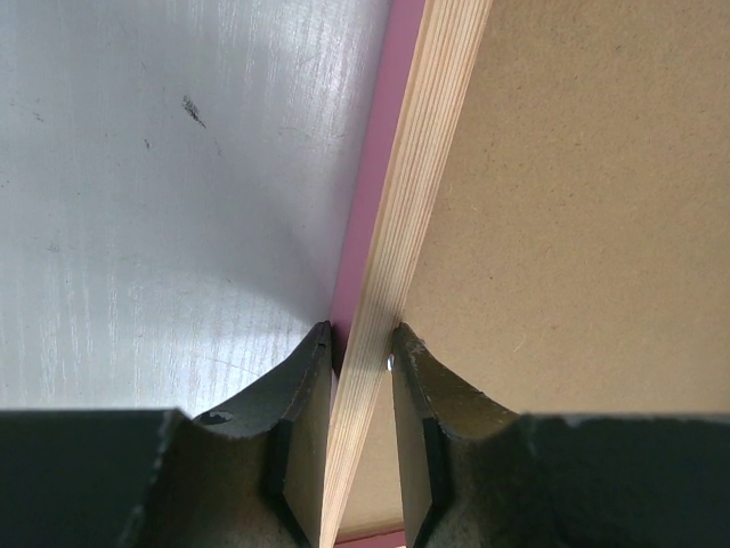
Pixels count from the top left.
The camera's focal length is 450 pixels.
What's the camera's distance to the point at (383,314) (centimeters)? Answer: 13.1
Is the point at (462,289) or the point at (226,134) the nearer one? Answer: point at (226,134)
Could you check which is nearer to the camera, the point at (306,395) or the point at (400,402)? Answer: point at (306,395)
How far off is the point at (319,138) from whoever took this picture (centimeters)? Answer: 11.4
How far off is the point at (24,218) from whoever took this picture (centimeters)? Answer: 10.3
